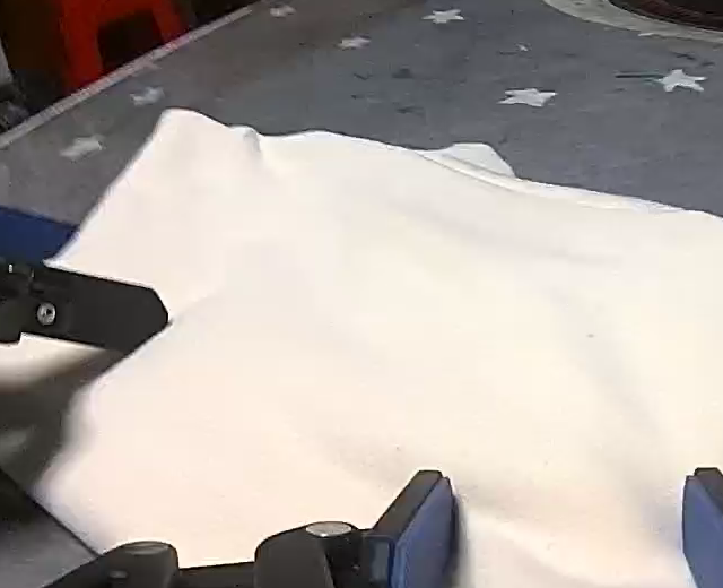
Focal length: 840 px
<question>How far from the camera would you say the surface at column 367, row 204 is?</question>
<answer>228mm</answer>
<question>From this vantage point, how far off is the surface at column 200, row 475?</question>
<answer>176mm</answer>
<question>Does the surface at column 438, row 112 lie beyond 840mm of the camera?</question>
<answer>no</answer>
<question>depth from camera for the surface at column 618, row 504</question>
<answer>142mm</answer>
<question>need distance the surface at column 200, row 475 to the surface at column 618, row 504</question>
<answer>88mm</answer>
